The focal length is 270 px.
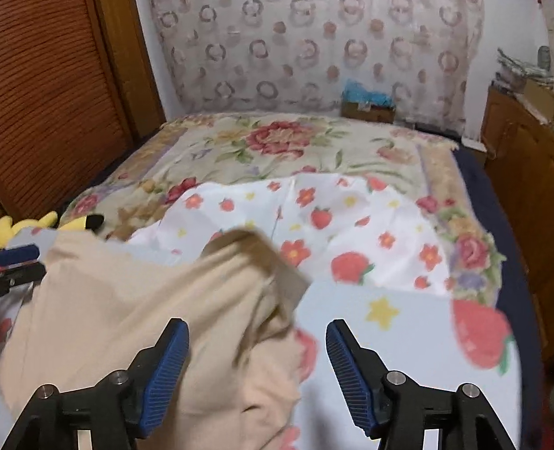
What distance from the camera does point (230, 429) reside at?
0.111 meters

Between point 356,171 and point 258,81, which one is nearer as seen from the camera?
point 356,171

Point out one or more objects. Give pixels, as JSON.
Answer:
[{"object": "slatted wooden door", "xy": [30, 100]}, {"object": "garment", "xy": [136, 307]}]

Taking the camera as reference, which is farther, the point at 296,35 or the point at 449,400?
the point at 296,35

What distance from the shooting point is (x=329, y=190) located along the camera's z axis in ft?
2.103

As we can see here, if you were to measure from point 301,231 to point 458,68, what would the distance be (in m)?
1.596

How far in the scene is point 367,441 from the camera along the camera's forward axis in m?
0.120

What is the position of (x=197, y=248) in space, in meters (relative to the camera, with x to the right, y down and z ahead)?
(-0.170, 0.049, 0.568)

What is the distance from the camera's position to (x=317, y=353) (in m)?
0.170

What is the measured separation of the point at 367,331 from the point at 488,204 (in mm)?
820

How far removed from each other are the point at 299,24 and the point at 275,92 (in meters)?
0.521

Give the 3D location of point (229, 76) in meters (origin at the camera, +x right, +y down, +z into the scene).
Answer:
(-0.312, -1.057, 1.711)

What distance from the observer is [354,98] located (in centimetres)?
148.7

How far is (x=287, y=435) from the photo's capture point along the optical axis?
0.126 meters

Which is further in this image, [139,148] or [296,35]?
[296,35]

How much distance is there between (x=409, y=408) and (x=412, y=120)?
73.43 inches

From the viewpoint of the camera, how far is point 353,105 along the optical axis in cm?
146.6

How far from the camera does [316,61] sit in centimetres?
151.9
